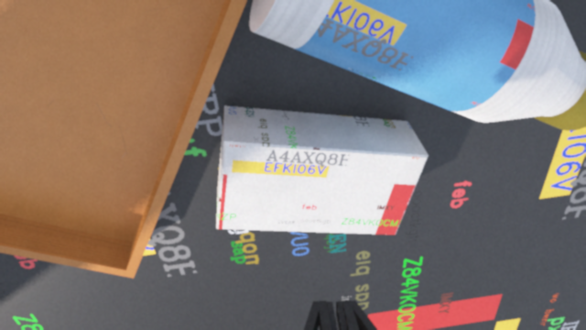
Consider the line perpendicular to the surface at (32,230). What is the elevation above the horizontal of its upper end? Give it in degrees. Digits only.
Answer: 0
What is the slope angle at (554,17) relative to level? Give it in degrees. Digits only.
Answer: 59
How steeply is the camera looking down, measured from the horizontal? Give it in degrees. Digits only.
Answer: 52
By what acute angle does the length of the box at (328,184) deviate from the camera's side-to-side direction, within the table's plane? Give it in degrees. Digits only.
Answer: 9
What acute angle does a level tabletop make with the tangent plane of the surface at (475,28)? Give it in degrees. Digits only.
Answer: 20
